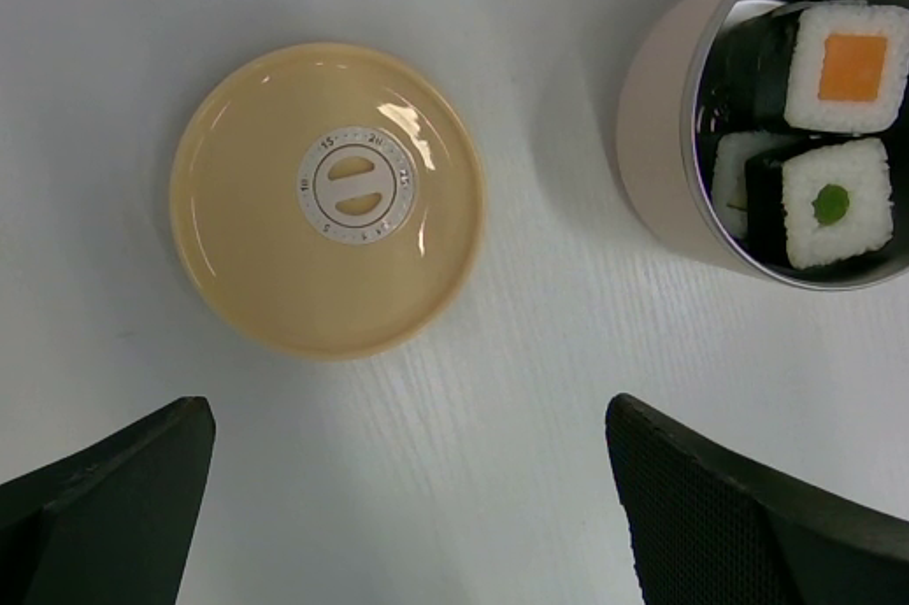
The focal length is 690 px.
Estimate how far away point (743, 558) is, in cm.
8.7
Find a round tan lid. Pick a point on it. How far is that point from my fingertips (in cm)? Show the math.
Where the fingertips would meet: pixel (403, 413), depth ≈ 14.9 cm
Round tan lid: pixel (329, 176), depth ≈ 25.2 cm
Forward = object depth - fingertip depth = 25.2 - 14.9 = 10.3 cm
Right of the fingertips ≈ -2.7 cm
Down from the fingertips ≈ -7.4 cm
Straight-line distance = √(forward² + right² + down²) = √(10.3² + (-2.7)² + (-7.4)²) = 13.0 cm
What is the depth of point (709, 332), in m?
0.294
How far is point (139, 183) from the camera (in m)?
0.252
